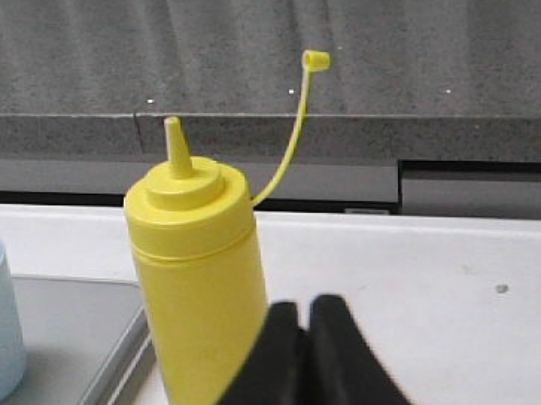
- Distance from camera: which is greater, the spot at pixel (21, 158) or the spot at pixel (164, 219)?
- the spot at pixel (21, 158)
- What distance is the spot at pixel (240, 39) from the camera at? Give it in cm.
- 78.2 cm
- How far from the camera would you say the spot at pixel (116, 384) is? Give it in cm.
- 46.5 cm
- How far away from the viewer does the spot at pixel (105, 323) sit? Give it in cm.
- 49.1 cm
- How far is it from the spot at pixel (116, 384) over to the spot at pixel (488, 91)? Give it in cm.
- 36.0 cm
